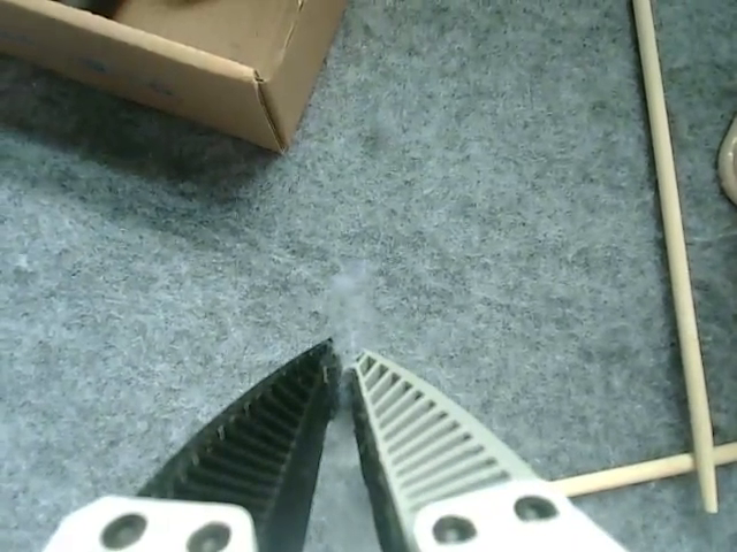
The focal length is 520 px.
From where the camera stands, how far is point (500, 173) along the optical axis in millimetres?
189

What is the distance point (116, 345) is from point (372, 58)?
139 mm

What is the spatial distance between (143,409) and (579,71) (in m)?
0.198

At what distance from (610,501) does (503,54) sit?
163mm

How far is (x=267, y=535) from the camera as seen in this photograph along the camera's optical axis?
78mm

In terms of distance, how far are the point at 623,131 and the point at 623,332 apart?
7.4cm

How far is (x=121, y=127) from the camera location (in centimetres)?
19.1

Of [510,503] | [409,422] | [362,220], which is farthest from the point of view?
[362,220]

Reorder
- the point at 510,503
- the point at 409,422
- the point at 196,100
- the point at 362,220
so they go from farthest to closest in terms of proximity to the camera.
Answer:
1. the point at 362,220
2. the point at 196,100
3. the point at 409,422
4. the point at 510,503

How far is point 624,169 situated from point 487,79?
0.197ft

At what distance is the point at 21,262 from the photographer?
0.183 metres

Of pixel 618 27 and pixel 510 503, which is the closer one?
pixel 510 503

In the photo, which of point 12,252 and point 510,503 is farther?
point 12,252

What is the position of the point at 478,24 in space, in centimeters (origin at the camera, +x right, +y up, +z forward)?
(4.2, 9.5, 19.8)

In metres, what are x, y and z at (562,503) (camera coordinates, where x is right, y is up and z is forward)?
(0.028, -0.033, 0.075)

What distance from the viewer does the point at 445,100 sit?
0.193m

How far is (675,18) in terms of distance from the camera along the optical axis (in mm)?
199

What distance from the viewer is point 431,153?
191 millimetres

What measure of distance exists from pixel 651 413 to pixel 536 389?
0.040 meters

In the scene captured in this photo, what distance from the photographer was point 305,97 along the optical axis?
0.186 meters

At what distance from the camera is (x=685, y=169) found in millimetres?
190

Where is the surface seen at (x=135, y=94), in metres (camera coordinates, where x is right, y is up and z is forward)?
(-0.082, 0.063, 0.183)

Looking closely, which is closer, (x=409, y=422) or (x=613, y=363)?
(x=409, y=422)
